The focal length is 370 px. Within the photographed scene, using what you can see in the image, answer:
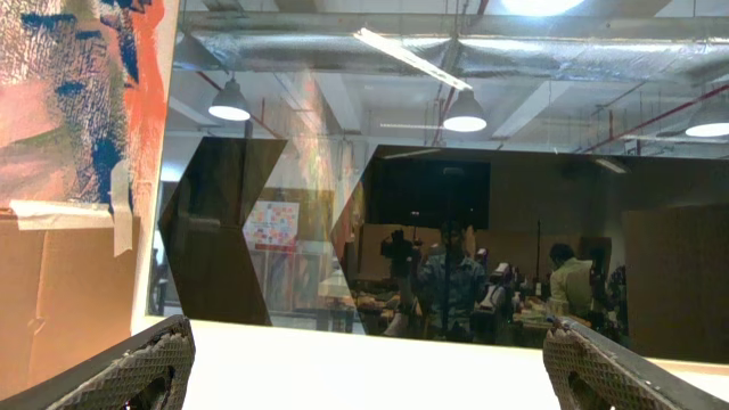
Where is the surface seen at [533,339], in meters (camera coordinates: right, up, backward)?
(0.354, -0.286, -0.784)

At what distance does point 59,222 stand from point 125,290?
0.718 ft

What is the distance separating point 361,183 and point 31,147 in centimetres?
59.4

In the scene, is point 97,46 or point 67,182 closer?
point 67,182

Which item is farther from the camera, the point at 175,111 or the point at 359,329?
the point at 175,111

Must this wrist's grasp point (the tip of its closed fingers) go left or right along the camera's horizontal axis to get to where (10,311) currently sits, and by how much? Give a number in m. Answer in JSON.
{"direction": "left", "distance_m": 0.549}

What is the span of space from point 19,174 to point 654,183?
119.1 cm

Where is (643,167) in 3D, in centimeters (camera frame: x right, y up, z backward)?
(60.2, 8.2, -80.0)

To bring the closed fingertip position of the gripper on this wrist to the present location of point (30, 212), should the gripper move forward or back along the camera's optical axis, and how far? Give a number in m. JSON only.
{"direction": "forward", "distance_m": 0.496}

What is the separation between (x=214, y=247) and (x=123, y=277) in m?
0.192

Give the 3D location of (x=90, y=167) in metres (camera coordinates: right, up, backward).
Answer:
(-0.531, 0.072, -0.703)

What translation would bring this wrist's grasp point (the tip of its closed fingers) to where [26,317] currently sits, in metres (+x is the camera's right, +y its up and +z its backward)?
(-0.547, -0.146, -0.494)

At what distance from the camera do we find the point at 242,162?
2.912 feet

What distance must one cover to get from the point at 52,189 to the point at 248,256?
38.4cm

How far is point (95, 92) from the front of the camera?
70.8cm

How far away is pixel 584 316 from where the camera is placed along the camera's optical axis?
30.66 inches

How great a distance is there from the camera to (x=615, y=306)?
775mm

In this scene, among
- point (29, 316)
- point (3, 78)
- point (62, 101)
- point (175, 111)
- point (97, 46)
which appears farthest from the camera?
point (175, 111)

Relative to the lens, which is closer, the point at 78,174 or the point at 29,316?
the point at 29,316

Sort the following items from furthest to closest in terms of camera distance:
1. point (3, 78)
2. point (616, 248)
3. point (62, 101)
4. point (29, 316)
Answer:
point (616, 248)
point (62, 101)
point (29, 316)
point (3, 78)

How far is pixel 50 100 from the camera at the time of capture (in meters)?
0.622

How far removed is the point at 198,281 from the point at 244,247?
137 mm

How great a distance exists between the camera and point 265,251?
2.835 ft

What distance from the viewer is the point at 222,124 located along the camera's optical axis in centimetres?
90.1

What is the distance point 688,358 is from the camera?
0.752 meters

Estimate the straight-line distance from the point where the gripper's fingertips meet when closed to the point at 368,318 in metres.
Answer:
0.762

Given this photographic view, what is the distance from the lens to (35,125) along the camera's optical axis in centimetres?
59.9
